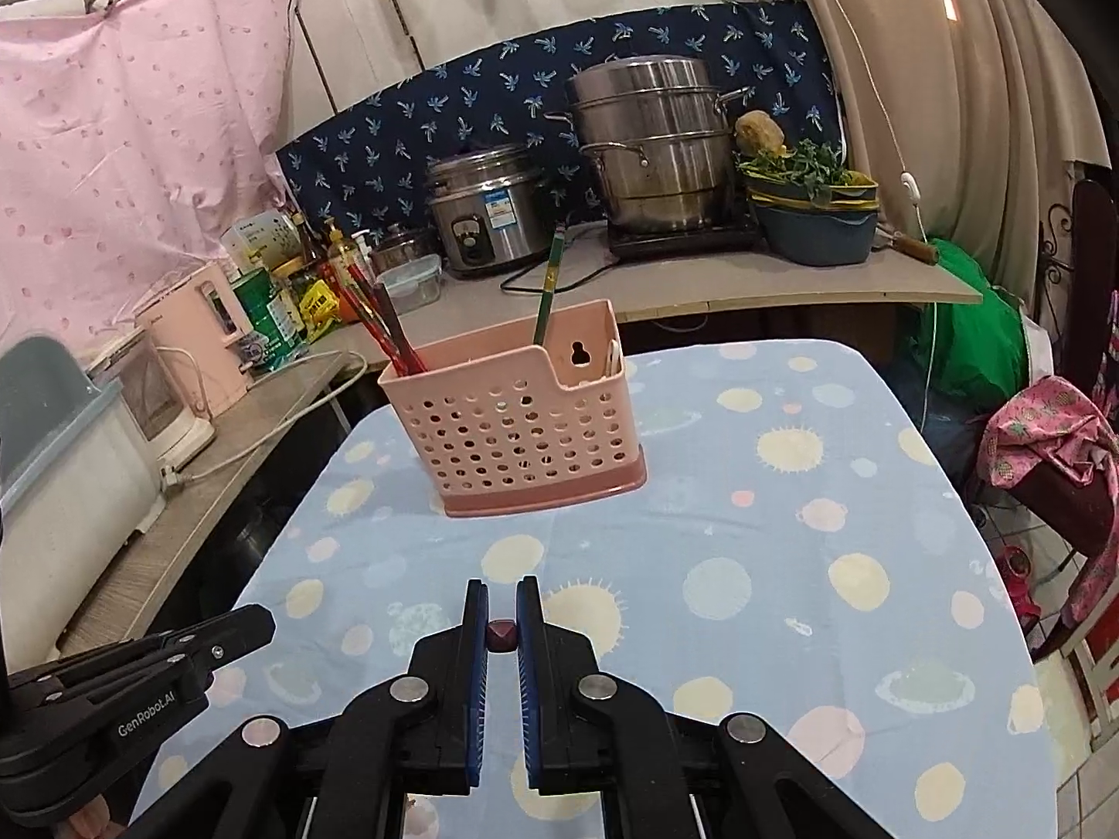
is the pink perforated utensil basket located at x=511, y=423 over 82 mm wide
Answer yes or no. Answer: Yes
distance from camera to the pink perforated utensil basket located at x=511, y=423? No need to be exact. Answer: About 362 mm
